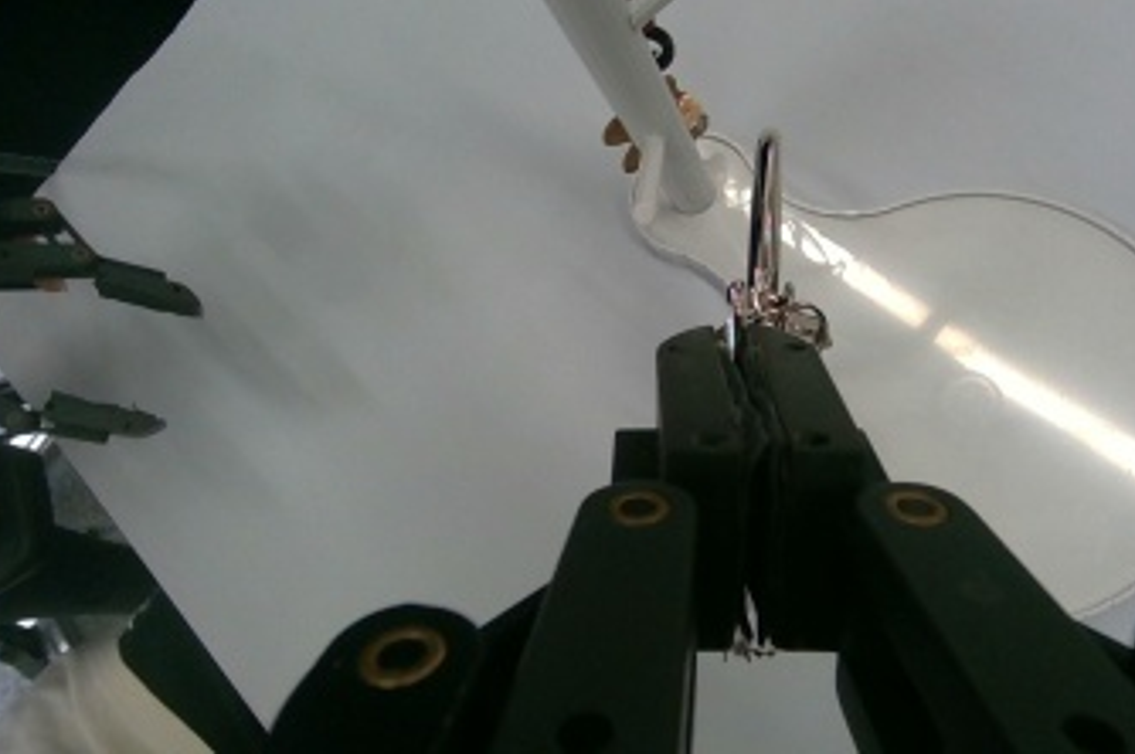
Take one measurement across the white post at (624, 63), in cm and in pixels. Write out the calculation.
Physical size ≈ 1.9 cm
Edge pixels: (595, 82), (647, 50)
Size in the image = √((647 − 595)² + (82 − 50)²) = 61 px
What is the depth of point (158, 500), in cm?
38.8
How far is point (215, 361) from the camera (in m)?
0.40
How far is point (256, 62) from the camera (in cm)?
42.7
